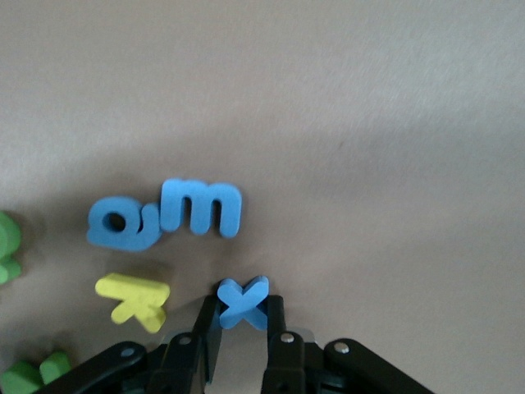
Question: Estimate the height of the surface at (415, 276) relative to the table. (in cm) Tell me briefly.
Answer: Its height is 0.0 cm.

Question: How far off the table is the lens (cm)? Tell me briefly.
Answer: The camera is at 15.1 cm.

